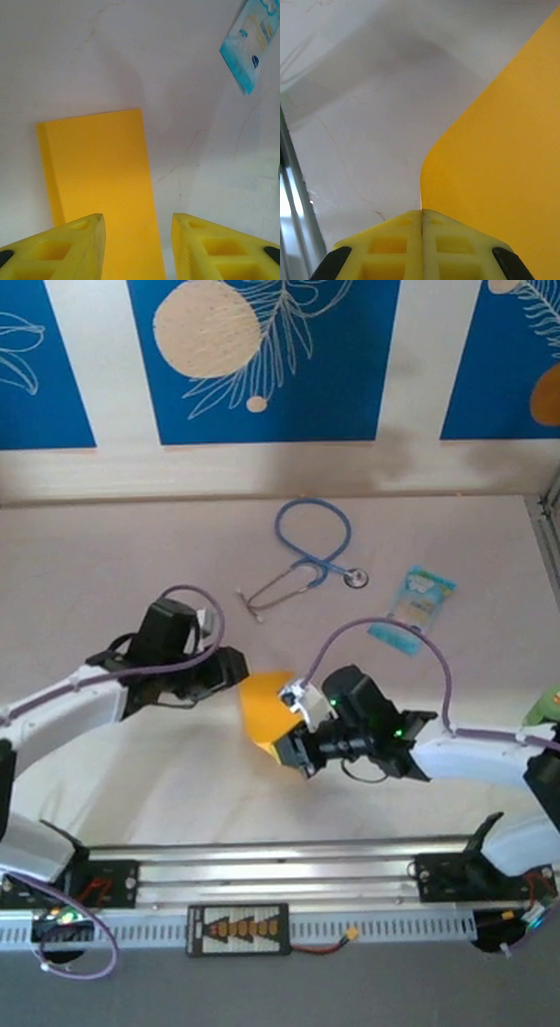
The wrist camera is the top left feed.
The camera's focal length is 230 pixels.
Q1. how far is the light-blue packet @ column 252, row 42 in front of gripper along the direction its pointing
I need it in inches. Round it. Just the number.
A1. 12

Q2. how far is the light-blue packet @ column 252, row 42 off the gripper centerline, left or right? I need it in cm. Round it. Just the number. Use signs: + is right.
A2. 17

